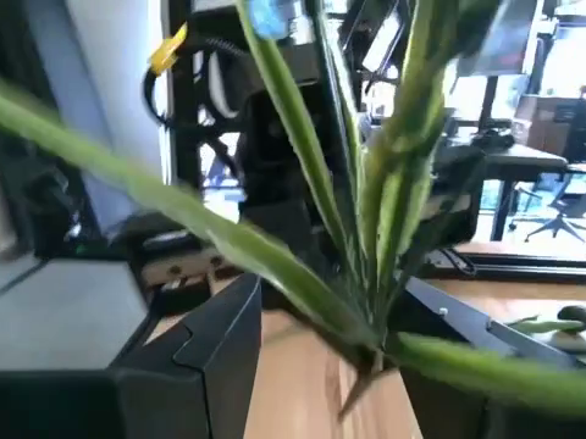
### Could you work out the distance between pixel <534, 329> and pixel <534, 151> (centimetres)?
72.5 cm

### Could you check if pixel <117, 106> is closer to the camera than 200 cm? (Y/N)
N

### Of pixel <534, 151> and pixel <462, 206>, which has the smaller depth?
pixel <462, 206>

### I want to know how far pixel <532, 251> is from the camera. In centimetres, please.
73.0 cm

### How far into the scene is pixel <28, 209>, counting from the camera (centimetres)?
64.4 cm

### Need depth of pixel <528, 296> from the camera. In centimetres, please.
59.7 cm

### In this picture, how far from the camera is pixel <534, 329> (centimetres)?
50.8 cm

### Could you work out the distance between pixel <532, 251> and pixel <28, 209> (centimetres)?
88.5 cm

